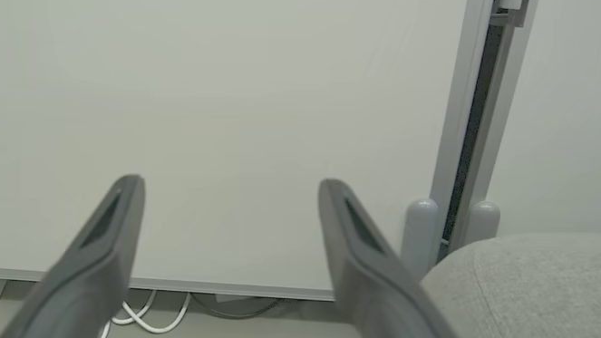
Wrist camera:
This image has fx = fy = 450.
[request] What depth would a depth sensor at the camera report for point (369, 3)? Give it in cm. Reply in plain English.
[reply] It's roughly 52.2 centimetres from the lens.
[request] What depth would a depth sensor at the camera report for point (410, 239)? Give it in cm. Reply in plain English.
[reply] It's roughly 65.3 centimetres from the lens.
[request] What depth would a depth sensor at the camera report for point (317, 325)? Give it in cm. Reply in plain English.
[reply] It's roughly 72.6 centimetres from the lens.
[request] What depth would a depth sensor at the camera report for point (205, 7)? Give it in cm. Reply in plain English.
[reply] It's roughly 51.3 centimetres from the lens.
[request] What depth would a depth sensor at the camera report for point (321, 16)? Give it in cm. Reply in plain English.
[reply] It's roughly 52.6 centimetres from the lens.
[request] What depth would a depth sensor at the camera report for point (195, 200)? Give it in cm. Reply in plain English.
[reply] It's roughly 61.7 centimetres from the lens.
